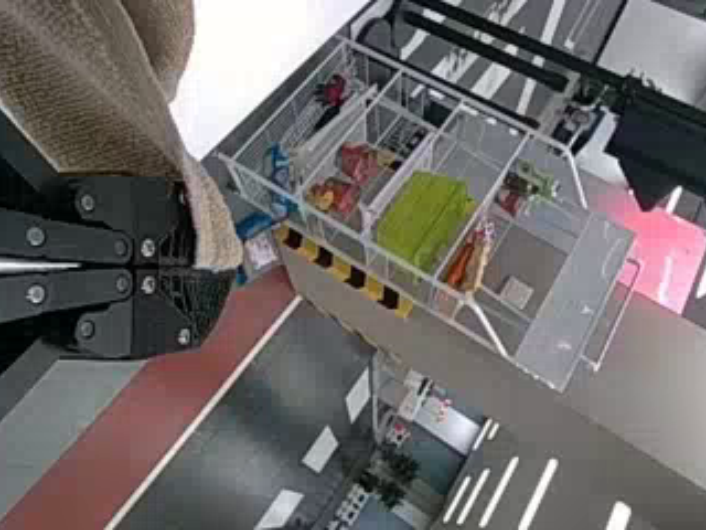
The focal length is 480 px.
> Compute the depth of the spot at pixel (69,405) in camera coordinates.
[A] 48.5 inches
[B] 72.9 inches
[B]
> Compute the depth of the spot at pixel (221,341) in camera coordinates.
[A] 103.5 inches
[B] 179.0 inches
[A]
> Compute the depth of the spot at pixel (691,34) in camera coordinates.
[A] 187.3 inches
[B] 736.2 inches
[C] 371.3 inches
[C]
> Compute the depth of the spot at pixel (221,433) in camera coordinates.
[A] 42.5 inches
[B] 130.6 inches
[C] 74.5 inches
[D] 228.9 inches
[B]
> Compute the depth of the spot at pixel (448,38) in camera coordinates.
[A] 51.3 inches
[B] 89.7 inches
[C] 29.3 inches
[B]
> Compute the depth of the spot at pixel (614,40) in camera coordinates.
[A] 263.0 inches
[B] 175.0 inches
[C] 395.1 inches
[C]
